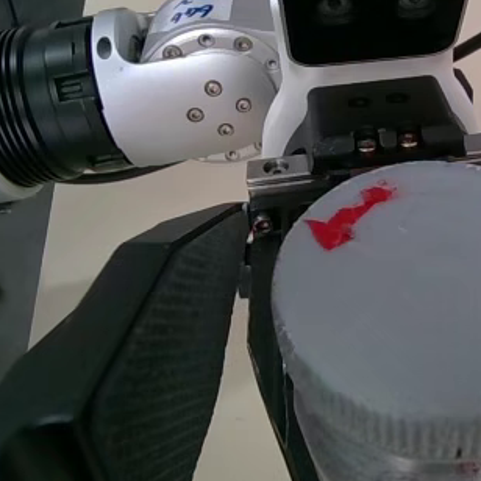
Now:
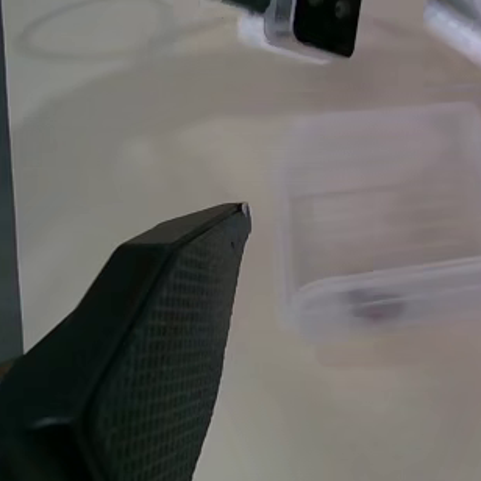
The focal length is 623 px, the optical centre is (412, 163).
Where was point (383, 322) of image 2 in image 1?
out of view
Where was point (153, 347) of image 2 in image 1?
on the gripper
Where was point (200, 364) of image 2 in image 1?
on the gripper
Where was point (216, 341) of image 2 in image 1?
on the gripper
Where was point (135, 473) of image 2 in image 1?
on the gripper
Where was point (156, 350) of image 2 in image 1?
on the gripper
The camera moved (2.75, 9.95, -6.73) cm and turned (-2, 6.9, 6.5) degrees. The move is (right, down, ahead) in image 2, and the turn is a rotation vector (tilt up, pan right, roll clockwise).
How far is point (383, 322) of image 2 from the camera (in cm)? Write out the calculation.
Match in image 1: out of view, so can't triangulate
Depth ≈ 27.3 cm
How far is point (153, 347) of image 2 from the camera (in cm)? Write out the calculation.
Match in image 1: it moves with the camera, so can't triangulate
Depth ≈ 6.7 cm
